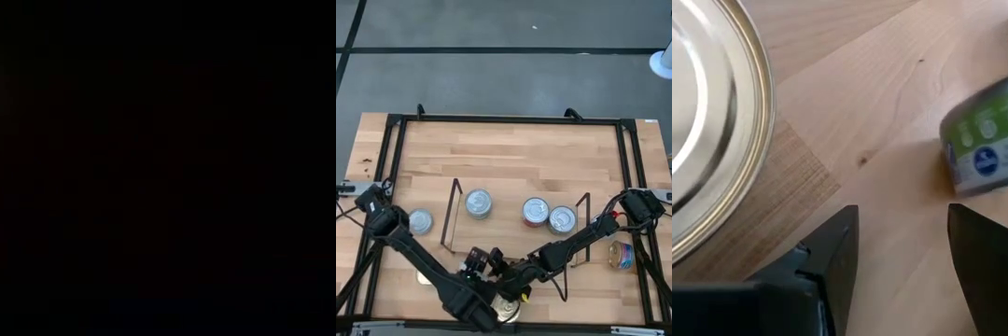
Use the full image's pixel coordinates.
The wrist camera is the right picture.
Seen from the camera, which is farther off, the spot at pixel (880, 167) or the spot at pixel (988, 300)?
the spot at pixel (880, 167)

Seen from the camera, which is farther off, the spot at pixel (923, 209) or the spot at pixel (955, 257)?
the spot at pixel (923, 209)

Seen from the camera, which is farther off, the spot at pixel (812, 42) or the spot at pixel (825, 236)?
the spot at pixel (812, 42)

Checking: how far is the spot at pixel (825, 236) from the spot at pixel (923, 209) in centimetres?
roughly 6.9 cm

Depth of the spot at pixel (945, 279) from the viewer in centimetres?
roughly 13.0 cm

